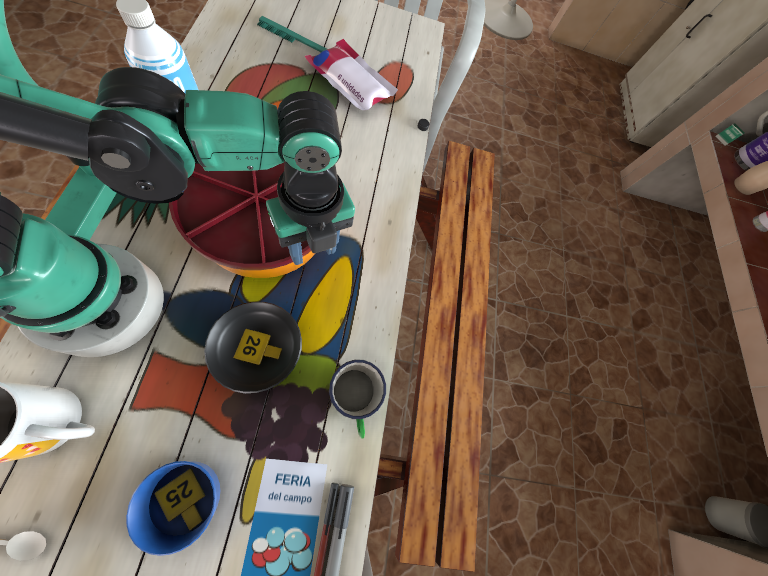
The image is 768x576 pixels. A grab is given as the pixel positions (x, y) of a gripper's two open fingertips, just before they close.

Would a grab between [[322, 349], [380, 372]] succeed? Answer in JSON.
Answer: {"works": false, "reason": "slips"}

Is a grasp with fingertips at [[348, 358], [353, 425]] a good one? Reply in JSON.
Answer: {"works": true}

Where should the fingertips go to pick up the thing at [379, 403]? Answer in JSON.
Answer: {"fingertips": [[342, 361], [365, 421]]}

